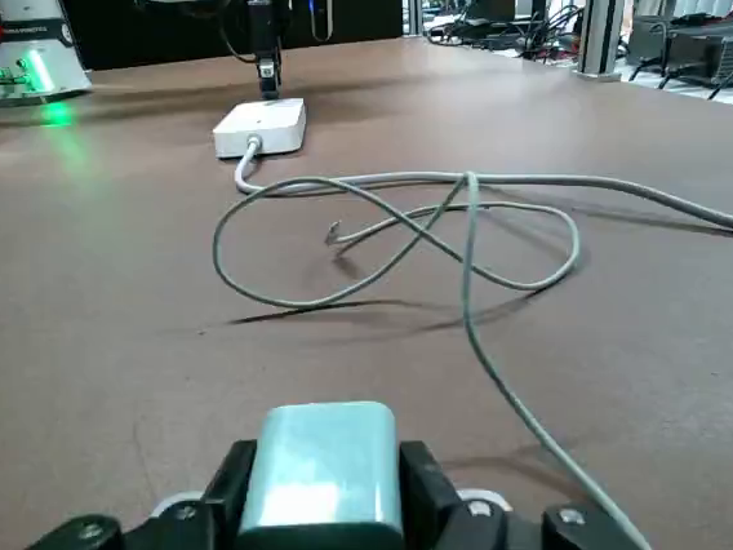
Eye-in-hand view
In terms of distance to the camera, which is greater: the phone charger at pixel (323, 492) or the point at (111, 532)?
The phone charger at pixel (323, 492)

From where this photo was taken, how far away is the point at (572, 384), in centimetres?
19.0 centimetres

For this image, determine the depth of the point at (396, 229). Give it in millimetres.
330 millimetres

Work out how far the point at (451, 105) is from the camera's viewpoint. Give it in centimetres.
66.8 centimetres

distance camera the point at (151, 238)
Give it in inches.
13.8 inches

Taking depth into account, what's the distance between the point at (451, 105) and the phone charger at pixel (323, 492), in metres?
0.624 metres

